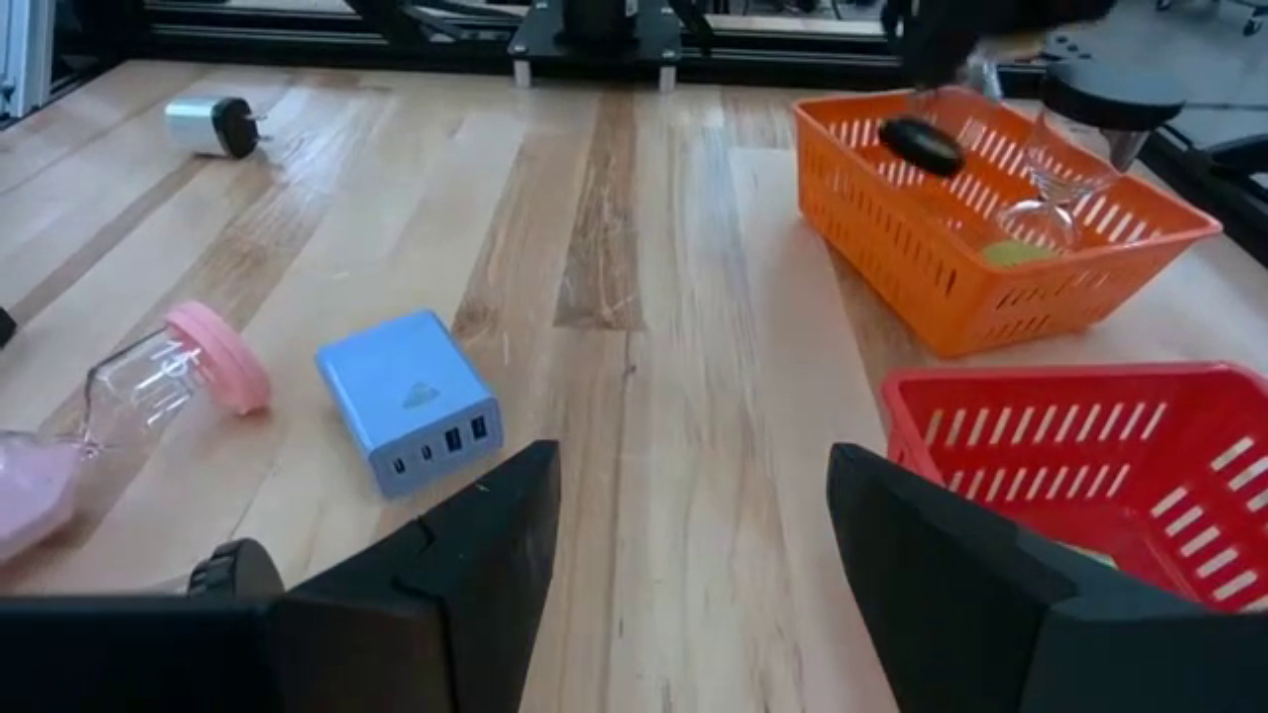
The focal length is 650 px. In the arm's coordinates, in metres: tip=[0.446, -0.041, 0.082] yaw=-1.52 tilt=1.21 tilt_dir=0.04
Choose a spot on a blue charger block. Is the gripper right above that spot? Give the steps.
Blue charger block: at (417, 399)
Where the gripper would land: (663, 691)
Gap right in the picture ≈ -0.079 m
Gap up in the picture ≈ 0.078 m
Picture right, in the arm's axes = (cos(yaw), sin(yaw)) = (cos(-1.52), sin(-1.52)) = (0.051, -0.999)
Picture up, in the arm's axes = (-sin(yaw), cos(yaw)) = (0.999, 0.051)
Move = gap right × picture right + gap up × picture up = -0.079 × (0.051, -0.999) + 0.078 × (0.999, 0.051) = (0.074, 0.083) m
Target = tip + move = (0.446, -0.041) + (0.074, 0.083) = (0.520, 0.042) m
Length of the move = √(0.074² + 0.083²) = 0.111 m
Lined up (within 0.02 m)? 0.111 ≥ 0.02, so no
